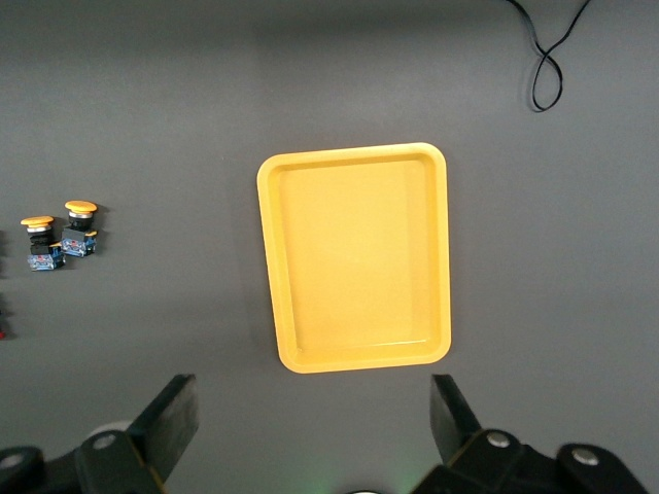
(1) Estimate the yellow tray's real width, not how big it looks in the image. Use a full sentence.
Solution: The estimated width of the yellow tray is 26.4 cm.
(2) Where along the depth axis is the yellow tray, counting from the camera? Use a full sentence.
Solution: The camera sees the yellow tray at a depth of 59.6 cm.
